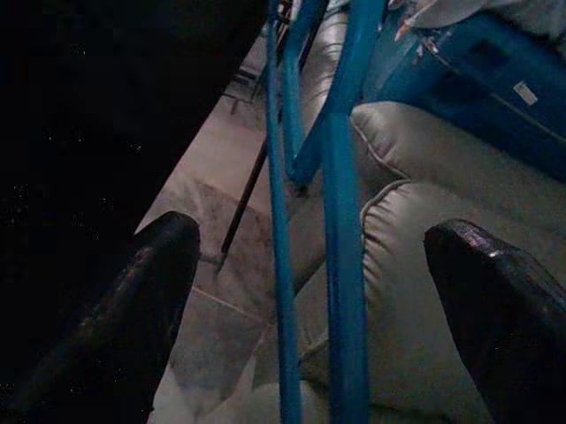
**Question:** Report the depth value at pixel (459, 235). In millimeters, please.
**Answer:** 85 millimeters, roughly.

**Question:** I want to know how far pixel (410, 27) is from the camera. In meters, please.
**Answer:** The camera is 0.561 meters from pixel (410, 27).

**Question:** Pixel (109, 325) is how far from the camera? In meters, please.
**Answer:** Around 0.059 meters.

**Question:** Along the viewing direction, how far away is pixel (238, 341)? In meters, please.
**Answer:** Around 0.756 meters.

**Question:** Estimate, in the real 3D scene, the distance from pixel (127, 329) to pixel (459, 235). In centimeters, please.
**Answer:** Close to 7.5 centimeters.

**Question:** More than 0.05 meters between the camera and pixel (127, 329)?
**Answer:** Yes

